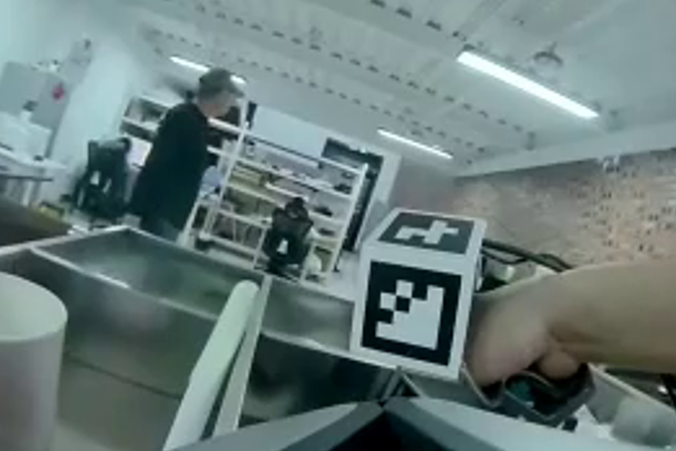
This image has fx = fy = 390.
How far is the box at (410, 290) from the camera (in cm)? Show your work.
Actual size ≈ 6.1 cm
Opposite edges: (361, 284), (469, 299)
Size in pixels = √((469 - 361)² + (299 - 284)²) = 109 px
Distance = focal length × actual size / size in pixels = 390 × 6.1 / 109 = 21.8 cm
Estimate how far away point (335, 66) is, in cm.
400.3
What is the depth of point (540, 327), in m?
0.208
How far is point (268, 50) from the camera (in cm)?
400.1
